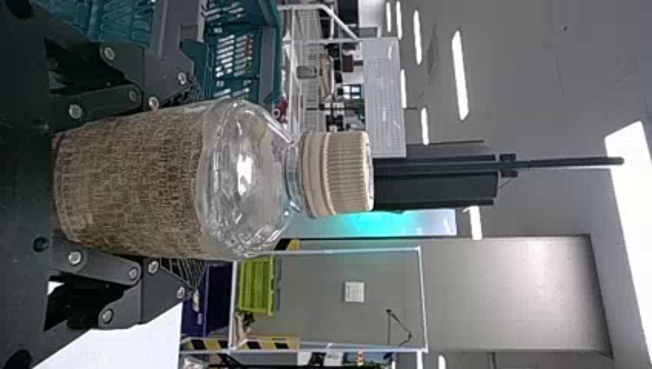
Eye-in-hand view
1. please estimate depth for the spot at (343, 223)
approx. 2.35 m
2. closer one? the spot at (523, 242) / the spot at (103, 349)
the spot at (103, 349)
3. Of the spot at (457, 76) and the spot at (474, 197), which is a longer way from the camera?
the spot at (457, 76)
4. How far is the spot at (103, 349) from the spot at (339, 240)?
approx. 1.88 m
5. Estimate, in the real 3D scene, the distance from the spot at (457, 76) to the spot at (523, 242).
approx. 3.29 m
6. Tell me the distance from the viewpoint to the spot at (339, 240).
approx. 2.34 m
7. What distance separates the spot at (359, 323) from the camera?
approx. 2.18 m
